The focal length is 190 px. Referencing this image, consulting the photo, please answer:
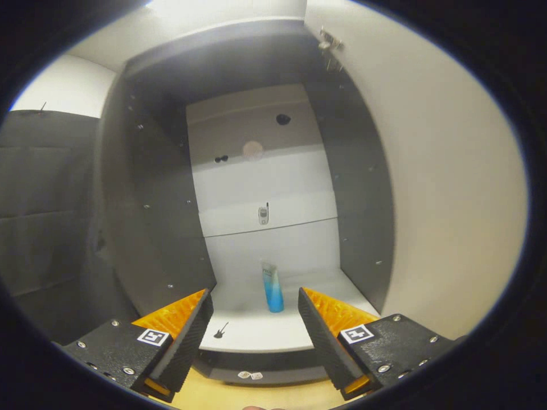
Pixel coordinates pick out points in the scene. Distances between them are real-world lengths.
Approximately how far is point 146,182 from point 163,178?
5.6cm

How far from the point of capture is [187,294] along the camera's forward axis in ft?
0.969

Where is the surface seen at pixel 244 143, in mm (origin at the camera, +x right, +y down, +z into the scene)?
(-72, -181, 448)

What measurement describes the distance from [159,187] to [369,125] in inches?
14.44

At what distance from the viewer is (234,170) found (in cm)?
44.9

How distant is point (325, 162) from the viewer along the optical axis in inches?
17.47

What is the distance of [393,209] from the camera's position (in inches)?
8.17

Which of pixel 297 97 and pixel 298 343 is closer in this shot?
pixel 298 343

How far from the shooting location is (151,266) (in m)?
0.228

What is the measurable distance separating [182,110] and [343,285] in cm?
66.1

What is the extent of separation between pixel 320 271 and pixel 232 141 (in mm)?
452

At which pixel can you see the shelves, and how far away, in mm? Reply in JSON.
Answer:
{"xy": [267, 219], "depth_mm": 449}

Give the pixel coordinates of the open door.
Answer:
(435, 188)

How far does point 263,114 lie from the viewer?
446 mm

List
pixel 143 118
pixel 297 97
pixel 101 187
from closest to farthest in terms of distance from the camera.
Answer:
pixel 101 187 → pixel 143 118 → pixel 297 97

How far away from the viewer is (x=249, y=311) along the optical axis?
30.6cm

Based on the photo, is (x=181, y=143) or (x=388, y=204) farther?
(x=181, y=143)

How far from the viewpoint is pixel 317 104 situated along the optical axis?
0.390m

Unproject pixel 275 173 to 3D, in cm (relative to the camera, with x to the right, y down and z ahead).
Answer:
(0.6, -8.8, 44.7)
